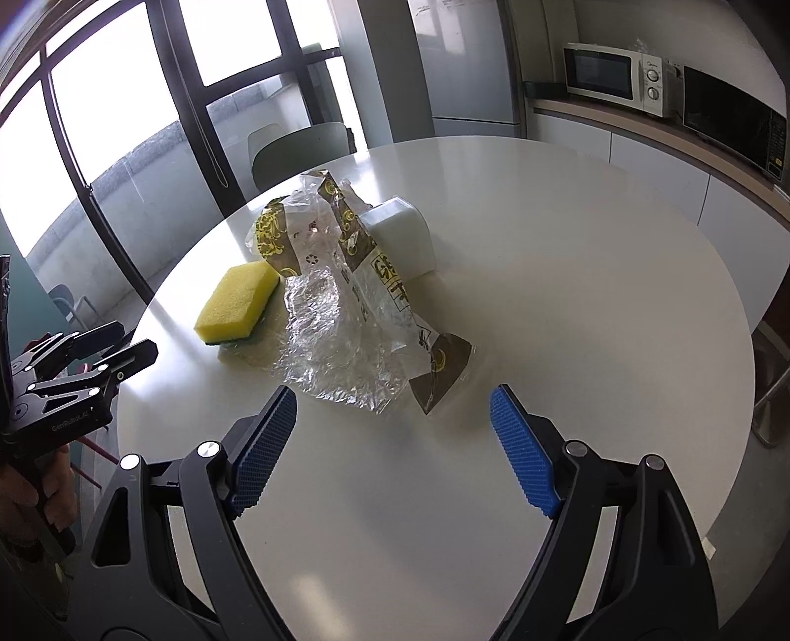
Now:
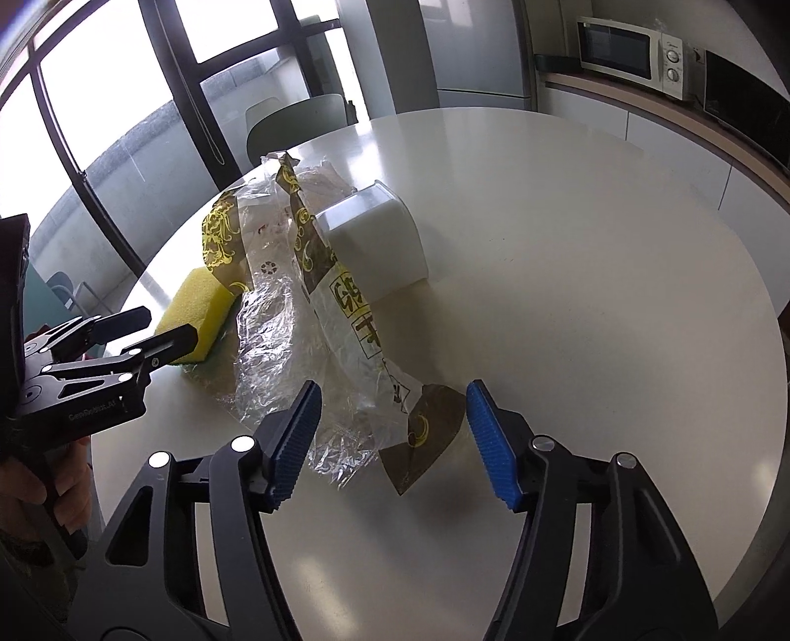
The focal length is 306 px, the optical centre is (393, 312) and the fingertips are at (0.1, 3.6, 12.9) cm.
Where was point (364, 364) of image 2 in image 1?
[395, 317]
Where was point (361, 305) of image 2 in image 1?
[394, 274]
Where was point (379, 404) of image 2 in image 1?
[408, 344]
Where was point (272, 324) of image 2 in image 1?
[318, 299]
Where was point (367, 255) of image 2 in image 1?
[393, 248]
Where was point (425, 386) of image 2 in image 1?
[441, 333]
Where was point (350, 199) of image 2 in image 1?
[378, 208]
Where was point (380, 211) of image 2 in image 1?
[402, 216]
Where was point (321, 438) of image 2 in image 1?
[356, 384]
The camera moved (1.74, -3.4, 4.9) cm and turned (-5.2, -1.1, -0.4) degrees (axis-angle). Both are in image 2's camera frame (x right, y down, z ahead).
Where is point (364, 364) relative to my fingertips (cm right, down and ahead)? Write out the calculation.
Match in image 1: (395, 317)
Lens distortion: small
Corrected for the turn = (395, 317) rotated by (5.2, 1.1, 0.4) degrees = (401, 289)
Disparity in y = 289 - 364 = -75 px
Pixels from centre = 289 - 312 = -23 px
Depth = (focal length * move down - pixels from centre * move ahead) / disparity = (306 * (-3.4) - (-23) * 4.9) / (-75) = (-1040.4 - (-112.7)) / (-75) = -927.7 / (-75) = 12.4 cm
Right of the camera = (x - centre x) * depth / focal length = (364 - 393) * 12.4 / 306 = -1.2 cm
Down from the camera = (y - centre y) * depth / focal length = (364 - 312) * 12.4 / 306 = 2.1 cm
Offset = (right, down, depth) - fingertips = (-1.2, 2.1, 12.4) - (0.1, 3.6, 12.9) = (-1.3, -1.5, -0.5) cm
Between the fingers? maybe
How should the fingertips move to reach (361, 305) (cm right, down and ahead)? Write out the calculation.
Match in image 1: (394, 274)
Lens distortion: small
Corrected for the turn = (394, 274) rotated by (5.2, 1.1, 0.4) degrees = (400, 245)
Disparity in y = 245 - 305 = -60 px
Pixels from centre = 245 - 312 = -67 px
Depth = (focal length * move down - pixels from centre * move ahead) / disparity = (306 * (-3.4) - (-67) * 4.9) / (-60) = (-1040.4 - (-328.3)) / (-60) = -712.1 / (-60) = 11.9 cm
Right of the camera = (x - centre x) * depth / focal length = (361 - 393) * 11.9 / 306 = -1.2 cm
Down from the camera = (y - centre y) * depth / focal length = (305 - 312) * 11.9 / 306 = -0.3 cm
Offset = (right, down, depth) - fingertips = (-1.2, -0.3, 11.9) - (0.1, 3.6, 12.9) = (-1.3, -3.9, -1.0) cm
Between the fingers? no
